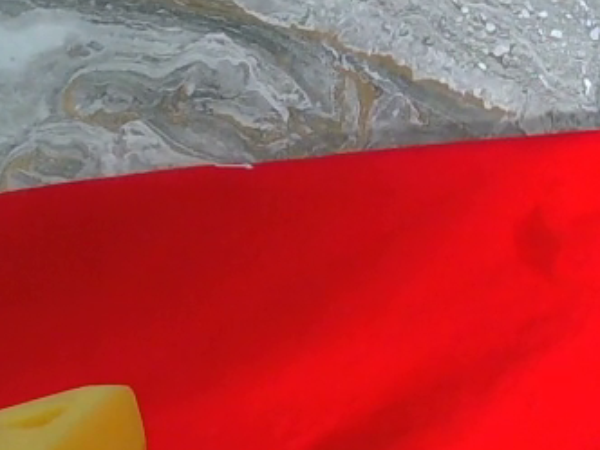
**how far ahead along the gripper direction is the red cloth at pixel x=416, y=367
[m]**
Approx. 0.074 m.

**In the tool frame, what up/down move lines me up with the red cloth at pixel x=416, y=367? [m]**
Down: 0.056 m.

